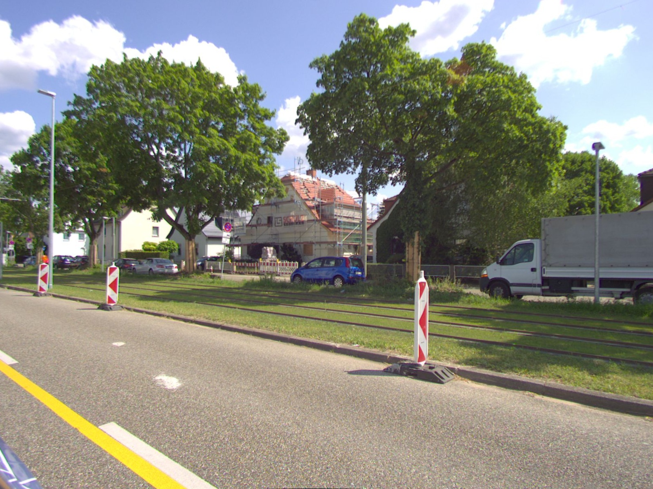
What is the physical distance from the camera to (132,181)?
26.7 meters

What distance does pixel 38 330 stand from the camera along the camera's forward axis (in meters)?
7.76

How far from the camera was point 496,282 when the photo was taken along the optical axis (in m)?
14.6

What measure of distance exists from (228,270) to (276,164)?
12934 millimetres

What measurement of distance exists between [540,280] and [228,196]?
883 inches

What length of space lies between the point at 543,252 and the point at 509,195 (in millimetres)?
7768

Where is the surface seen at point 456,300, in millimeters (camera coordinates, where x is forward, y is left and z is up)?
(13431, -4259, -1777)

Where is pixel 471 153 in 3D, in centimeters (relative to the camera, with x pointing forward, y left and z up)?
(1572, -554, 340)

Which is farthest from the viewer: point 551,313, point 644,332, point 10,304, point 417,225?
point 417,225

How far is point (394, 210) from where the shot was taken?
3269cm

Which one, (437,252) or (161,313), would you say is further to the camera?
(437,252)

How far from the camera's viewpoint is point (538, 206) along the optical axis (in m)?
20.9

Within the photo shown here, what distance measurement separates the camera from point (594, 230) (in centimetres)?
1259

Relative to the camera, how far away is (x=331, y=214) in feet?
127

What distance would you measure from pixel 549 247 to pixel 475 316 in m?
4.88

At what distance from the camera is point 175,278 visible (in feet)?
87.1

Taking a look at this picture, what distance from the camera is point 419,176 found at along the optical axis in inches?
645

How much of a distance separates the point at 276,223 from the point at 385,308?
29311 millimetres

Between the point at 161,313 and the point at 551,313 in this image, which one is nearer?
the point at 161,313

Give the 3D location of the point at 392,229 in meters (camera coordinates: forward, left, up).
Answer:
(32.72, -5.30, 1.15)

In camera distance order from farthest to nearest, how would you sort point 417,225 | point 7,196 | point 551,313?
1. point 7,196
2. point 417,225
3. point 551,313

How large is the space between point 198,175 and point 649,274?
832 inches

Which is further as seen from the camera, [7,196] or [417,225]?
[7,196]
